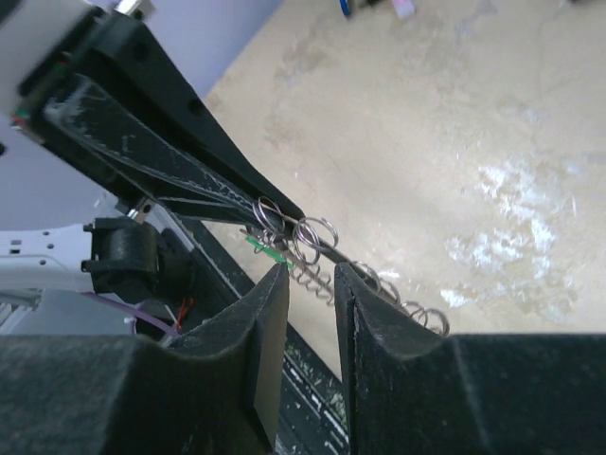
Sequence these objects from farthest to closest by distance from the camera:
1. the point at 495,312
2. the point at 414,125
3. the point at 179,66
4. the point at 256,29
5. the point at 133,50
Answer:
the point at 256,29
the point at 179,66
the point at 414,125
the point at 495,312
the point at 133,50

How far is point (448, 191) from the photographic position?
1.334ft

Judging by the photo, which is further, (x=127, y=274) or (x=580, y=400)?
(x=127, y=274)

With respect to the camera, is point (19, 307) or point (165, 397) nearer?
point (165, 397)

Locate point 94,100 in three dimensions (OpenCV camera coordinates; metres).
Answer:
(-0.084, -0.052, 0.144)

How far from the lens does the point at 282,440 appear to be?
391 millimetres

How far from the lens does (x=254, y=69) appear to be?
0.637 metres

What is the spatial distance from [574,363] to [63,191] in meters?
0.766

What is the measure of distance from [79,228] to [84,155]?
279mm

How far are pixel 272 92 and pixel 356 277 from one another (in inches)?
20.96

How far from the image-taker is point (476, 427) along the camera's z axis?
31 millimetres

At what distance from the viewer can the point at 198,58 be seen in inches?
25.57

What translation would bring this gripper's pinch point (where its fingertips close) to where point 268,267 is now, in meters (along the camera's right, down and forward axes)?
(-0.052, 0.030, 0.331)

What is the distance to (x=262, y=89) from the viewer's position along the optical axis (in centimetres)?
60.7

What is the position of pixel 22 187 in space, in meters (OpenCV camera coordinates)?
(-0.464, -0.073, 0.593)

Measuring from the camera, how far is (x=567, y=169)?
14.14 inches

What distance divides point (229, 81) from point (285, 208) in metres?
0.540

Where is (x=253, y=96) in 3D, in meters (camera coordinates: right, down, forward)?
(-0.093, -0.225, 0.614)

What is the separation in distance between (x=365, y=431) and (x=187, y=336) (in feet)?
0.133

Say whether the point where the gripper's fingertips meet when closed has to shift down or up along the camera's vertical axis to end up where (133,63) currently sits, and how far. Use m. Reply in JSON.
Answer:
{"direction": "up", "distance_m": 0.085}

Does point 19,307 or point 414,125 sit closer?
point 414,125

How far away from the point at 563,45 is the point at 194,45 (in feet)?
1.776

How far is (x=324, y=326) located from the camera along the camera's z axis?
41.8 centimetres

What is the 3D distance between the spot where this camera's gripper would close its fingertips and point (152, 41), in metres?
0.116

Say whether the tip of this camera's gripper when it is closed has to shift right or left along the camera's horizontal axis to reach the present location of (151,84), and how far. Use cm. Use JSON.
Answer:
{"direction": "left", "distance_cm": 6.7}

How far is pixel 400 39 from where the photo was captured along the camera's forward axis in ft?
1.679

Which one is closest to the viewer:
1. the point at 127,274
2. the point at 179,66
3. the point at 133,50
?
the point at 133,50
